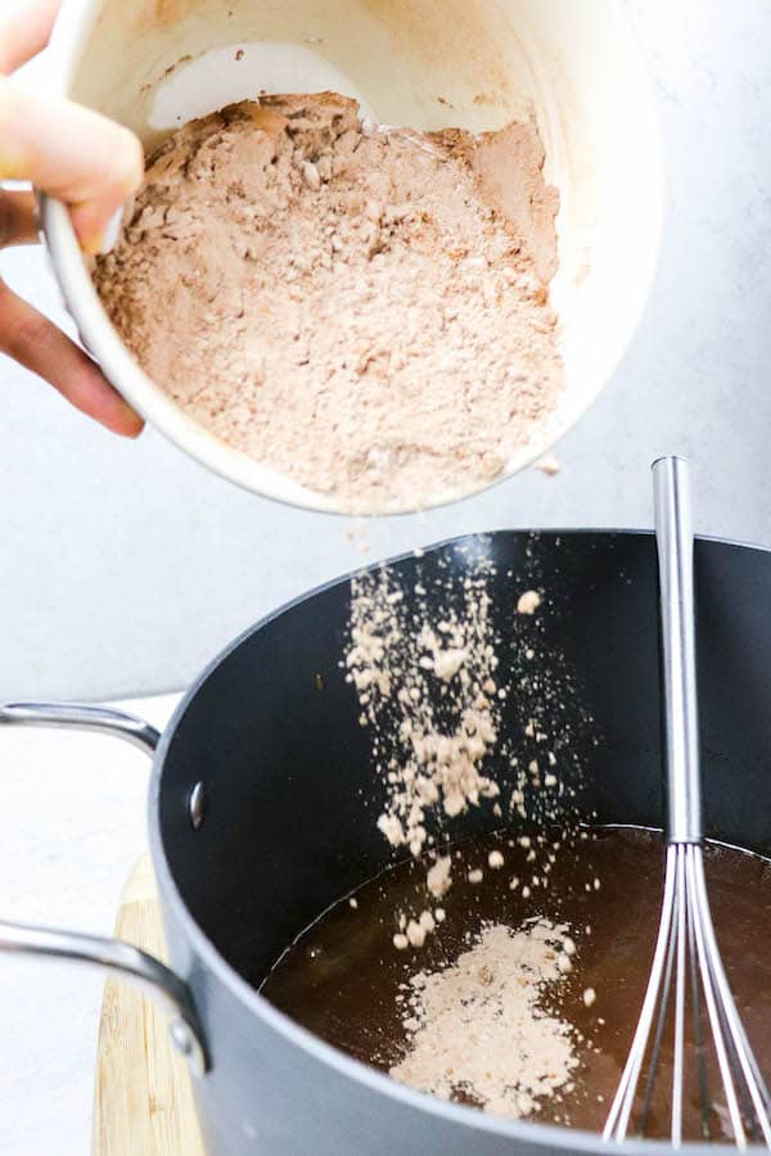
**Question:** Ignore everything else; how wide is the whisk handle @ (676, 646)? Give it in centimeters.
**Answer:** 1.0 cm

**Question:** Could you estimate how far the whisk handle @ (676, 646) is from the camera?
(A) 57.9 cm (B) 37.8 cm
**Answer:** (A) 57.9 cm

